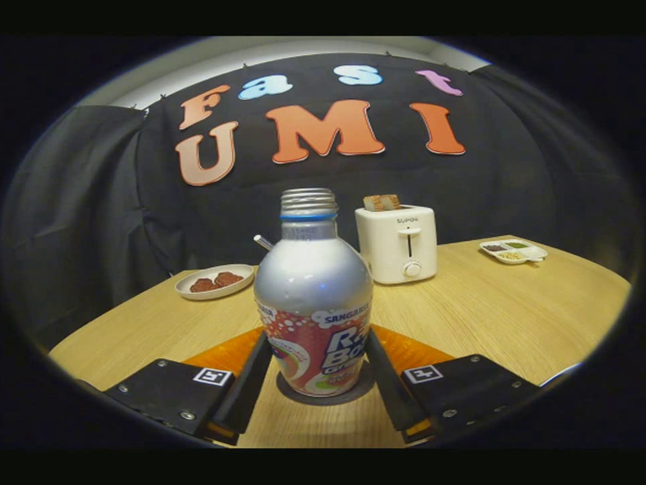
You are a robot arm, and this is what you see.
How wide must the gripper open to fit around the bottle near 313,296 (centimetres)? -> Just about 5.9 centimetres.
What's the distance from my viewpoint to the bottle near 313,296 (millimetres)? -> I'd estimate 96 millimetres.
